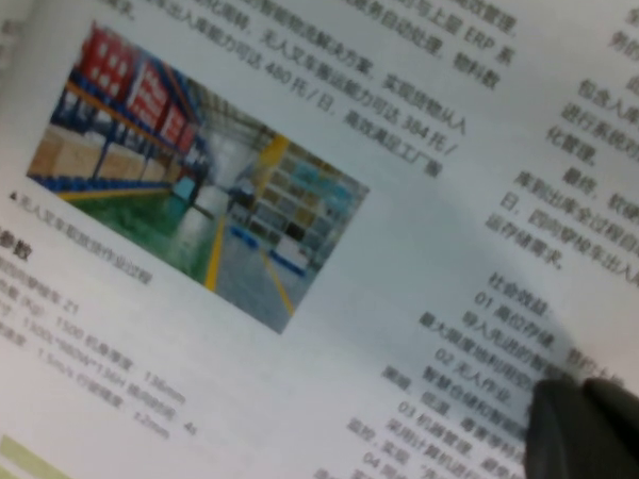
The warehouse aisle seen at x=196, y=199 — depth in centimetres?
13.2 cm

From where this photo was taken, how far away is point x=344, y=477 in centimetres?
13.5 cm

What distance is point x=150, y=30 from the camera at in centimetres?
12.8 cm

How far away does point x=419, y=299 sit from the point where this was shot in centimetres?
12.6 cm

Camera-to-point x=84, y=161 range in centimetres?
13.6 cm

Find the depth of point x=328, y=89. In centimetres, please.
12.3 cm

